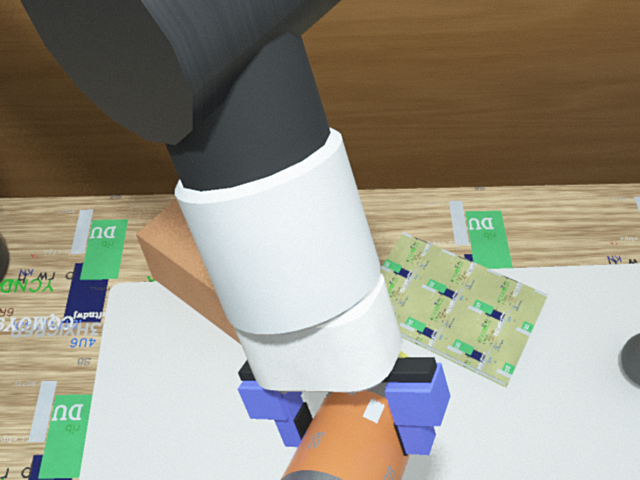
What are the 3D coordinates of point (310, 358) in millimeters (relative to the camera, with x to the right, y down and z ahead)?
(-4, 50, 302)

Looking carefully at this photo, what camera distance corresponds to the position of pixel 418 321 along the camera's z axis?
2.487 feet

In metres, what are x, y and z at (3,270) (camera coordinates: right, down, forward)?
(-0.355, 0.034, 0.807)

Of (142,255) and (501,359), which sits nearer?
(501,359)

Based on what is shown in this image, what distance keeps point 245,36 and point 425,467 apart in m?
0.54

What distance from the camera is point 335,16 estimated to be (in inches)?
35.04

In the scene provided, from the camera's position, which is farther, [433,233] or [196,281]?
[433,233]

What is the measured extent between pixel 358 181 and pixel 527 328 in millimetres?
467

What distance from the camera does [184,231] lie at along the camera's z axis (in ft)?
2.42

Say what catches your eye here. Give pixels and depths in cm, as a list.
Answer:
- bottle (350, 440): 32.0 cm

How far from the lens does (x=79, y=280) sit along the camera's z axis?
81.0 cm

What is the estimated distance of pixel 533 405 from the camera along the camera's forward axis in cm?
71.3

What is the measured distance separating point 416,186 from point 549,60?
0.30 m

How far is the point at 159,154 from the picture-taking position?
109.1 cm

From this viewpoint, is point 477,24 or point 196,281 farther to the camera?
point 477,24

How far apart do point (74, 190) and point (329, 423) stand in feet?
3.06

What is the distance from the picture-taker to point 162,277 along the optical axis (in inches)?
30.67

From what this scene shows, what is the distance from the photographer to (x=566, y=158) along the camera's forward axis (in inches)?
43.78
